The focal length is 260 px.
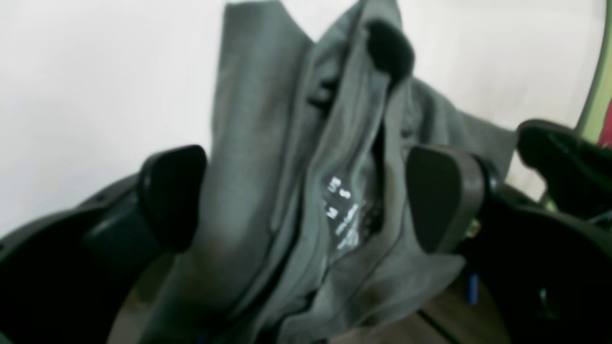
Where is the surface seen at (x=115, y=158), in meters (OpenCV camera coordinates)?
(-0.083, -0.007, 0.110)

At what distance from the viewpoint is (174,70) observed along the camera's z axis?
10.9cm

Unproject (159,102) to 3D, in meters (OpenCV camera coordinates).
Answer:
(-0.065, -0.031, 0.110)

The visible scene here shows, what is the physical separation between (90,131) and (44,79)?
2.2 cm

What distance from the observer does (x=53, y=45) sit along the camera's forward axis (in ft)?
0.287

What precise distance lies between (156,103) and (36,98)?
3.7 centimetres

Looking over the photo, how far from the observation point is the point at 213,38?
112mm

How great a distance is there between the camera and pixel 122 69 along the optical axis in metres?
0.100

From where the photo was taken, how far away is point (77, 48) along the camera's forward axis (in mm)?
91

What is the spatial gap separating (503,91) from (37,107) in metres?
0.344

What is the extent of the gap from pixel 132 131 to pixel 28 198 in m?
0.045

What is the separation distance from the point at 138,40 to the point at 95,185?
0.062 m

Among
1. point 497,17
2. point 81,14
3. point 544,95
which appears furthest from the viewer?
point 544,95

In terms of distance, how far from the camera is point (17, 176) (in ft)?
0.309

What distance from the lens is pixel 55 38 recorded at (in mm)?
87

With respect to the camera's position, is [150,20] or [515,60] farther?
[515,60]

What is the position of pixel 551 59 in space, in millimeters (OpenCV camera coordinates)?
(272, -131, 289)

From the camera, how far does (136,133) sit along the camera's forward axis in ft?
0.363

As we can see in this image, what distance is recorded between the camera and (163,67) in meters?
0.107

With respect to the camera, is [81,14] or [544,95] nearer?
[81,14]

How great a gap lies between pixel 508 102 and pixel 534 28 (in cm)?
7.2

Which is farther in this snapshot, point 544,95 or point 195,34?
point 544,95

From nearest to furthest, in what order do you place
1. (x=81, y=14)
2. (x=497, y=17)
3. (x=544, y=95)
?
(x=81, y=14) → (x=497, y=17) → (x=544, y=95)
